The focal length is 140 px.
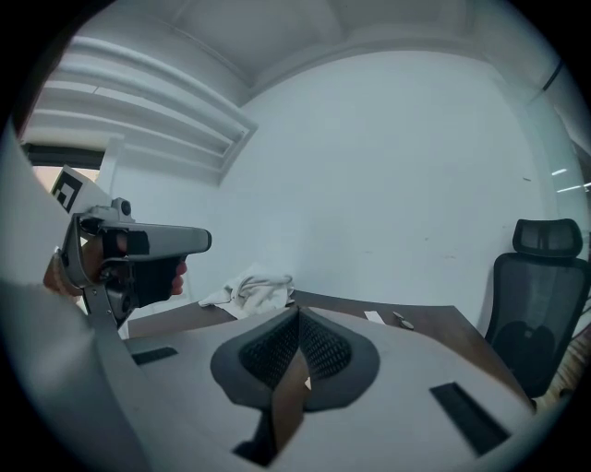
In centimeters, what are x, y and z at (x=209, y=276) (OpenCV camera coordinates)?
(-85.9, 37.7, 120.8)

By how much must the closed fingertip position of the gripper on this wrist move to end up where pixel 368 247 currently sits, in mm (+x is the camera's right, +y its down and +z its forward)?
(363, -4, 543)

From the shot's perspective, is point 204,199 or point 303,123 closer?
point 303,123

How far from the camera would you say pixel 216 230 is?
131.6 centimetres

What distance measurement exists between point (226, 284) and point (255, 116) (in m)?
1.477

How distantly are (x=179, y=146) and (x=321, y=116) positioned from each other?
1.281 m

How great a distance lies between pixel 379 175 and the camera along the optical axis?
2.013 feet

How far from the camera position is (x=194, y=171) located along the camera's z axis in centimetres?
110.8

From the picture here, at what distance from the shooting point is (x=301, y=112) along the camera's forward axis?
0.829 metres

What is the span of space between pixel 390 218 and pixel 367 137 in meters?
0.463

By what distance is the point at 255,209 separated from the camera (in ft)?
3.371

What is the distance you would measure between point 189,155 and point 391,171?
165.1 cm

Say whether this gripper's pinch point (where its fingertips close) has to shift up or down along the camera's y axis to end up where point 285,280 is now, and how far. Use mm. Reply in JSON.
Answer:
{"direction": "down", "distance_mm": 151}

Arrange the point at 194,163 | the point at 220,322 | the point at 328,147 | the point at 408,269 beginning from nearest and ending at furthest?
the point at 220,322, the point at 408,269, the point at 328,147, the point at 194,163

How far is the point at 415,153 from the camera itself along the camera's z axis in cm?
51.7

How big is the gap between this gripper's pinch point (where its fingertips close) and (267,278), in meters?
0.456

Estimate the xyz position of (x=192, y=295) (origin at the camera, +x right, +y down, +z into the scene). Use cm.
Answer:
(-94.8, 52.6, 104.0)

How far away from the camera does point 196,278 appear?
3.573ft

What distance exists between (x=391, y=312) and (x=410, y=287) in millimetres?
159

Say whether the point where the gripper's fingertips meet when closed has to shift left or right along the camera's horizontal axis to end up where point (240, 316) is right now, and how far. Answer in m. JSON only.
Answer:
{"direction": "left", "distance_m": 0.233}

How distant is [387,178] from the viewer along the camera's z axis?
0.596 metres

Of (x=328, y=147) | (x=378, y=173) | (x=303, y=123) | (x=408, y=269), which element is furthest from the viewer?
(x=303, y=123)

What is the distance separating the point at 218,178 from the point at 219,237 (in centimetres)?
64.9

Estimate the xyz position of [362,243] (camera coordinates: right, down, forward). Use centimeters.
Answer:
(32.8, 3.1, 66.5)

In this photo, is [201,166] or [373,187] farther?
[201,166]

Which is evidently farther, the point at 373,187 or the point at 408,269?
the point at 373,187

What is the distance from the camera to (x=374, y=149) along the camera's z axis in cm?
61.7
